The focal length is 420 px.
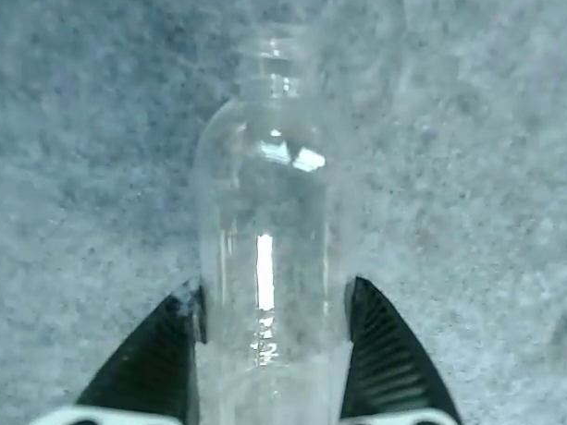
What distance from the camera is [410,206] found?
12.6cm

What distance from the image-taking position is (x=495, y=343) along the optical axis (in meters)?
0.145

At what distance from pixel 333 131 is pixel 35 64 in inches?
3.20

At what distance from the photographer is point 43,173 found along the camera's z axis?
0.123 m

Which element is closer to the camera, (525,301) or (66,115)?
(66,115)

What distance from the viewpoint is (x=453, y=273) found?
0.441 feet

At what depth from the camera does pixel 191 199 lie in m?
0.125

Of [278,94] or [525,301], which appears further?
[525,301]

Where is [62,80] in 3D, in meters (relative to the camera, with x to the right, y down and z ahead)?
(-0.059, -0.035, 0.113)

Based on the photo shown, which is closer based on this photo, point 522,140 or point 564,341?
point 522,140

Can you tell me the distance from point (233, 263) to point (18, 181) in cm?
6.7

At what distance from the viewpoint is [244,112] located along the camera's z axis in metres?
0.112

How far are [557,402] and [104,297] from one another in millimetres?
168

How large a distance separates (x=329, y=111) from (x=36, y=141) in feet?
0.272

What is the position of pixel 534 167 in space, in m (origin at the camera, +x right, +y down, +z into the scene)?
(0.073, -0.013, 0.121)

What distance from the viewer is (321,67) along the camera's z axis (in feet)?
0.364

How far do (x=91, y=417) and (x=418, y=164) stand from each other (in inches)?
3.94

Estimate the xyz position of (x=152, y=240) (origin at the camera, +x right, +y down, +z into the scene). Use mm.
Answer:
(-41, 9, 131)

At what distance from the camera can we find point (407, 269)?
0.134 m

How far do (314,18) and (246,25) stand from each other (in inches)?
0.69

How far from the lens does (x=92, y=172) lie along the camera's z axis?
12.3cm
